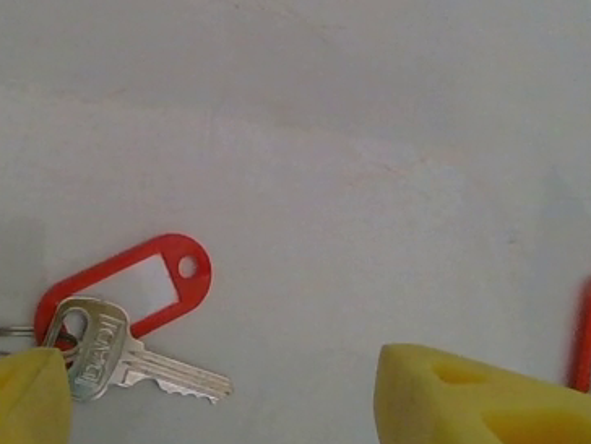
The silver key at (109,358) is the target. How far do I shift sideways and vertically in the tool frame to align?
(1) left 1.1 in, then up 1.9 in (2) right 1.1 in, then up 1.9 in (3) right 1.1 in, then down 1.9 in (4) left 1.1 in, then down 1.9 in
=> 4
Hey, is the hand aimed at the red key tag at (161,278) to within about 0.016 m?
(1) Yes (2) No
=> 2
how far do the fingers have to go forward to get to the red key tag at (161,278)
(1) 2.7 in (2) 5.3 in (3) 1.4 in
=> 1
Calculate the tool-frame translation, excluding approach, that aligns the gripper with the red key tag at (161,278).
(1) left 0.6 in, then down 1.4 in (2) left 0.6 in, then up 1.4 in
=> 1
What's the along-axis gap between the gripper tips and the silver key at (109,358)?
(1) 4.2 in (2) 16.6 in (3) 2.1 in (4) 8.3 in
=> 3
